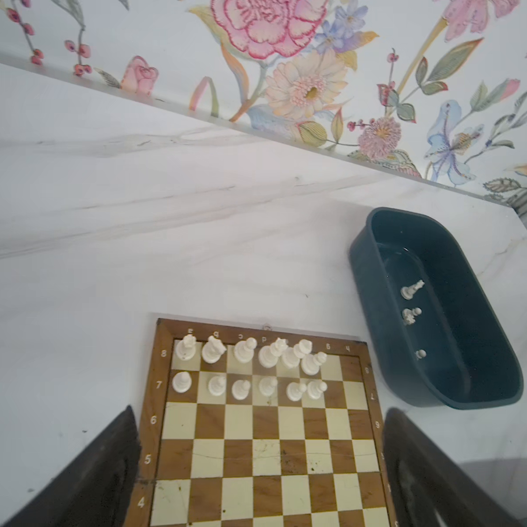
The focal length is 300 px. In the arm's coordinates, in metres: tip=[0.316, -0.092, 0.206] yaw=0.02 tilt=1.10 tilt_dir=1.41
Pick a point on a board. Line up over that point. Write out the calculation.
Board: pixel (261, 462)
Spot straight below the gripper: (181, 459)
Gap right in the picture: about 0.068 m
Gap up in the picture: about -0.001 m
Picture right, in the arm's axes = (cos(yaw), sin(yaw)) = (cos(0.02), sin(0.02)) = (1.000, 0.020)
Picture up, in the arm's axes = (-sin(yaw), cos(yaw)) = (-0.020, 1.000)
Move = gap right * picture right + gap up * picture up = 0.068 * (1.000, 0.020) + (-0.001) * (-0.020, 1.000) = (0.068, 0.000) m
New position = tip + move = (0.316, -0.092) + (0.068, 0.000) = (0.384, -0.092) m
Length of the move = sqrt(0.068^2 + 0.000^2) = 0.068 m
Lined up already (within 0.02 m)? 0.068 >= 0.02, so no
